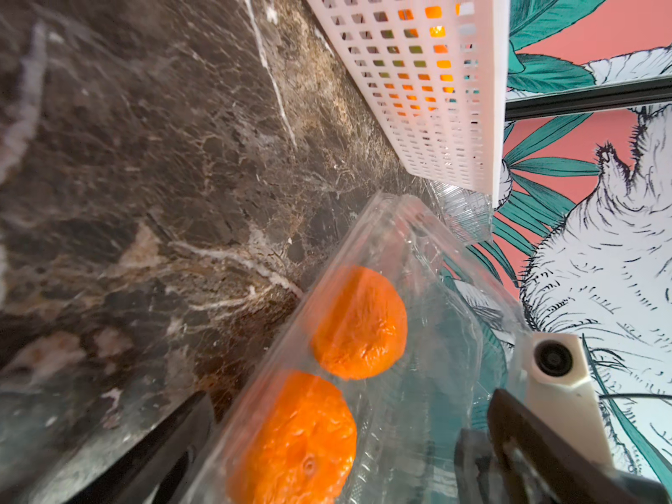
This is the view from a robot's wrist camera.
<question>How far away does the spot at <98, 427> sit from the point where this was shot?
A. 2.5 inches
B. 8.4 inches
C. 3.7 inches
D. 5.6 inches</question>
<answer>C. 3.7 inches</answer>
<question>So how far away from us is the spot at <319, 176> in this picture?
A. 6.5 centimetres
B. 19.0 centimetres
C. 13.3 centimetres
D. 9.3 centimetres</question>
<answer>B. 19.0 centimetres</answer>
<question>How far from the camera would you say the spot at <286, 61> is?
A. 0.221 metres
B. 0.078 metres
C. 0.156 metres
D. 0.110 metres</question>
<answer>C. 0.156 metres</answer>
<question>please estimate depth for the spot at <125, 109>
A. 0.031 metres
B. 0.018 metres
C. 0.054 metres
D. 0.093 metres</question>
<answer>D. 0.093 metres</answer>
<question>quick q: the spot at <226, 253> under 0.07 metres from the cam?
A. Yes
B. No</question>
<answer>B. No</answer>
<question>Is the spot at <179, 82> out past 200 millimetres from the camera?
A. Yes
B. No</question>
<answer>B. No</answer>
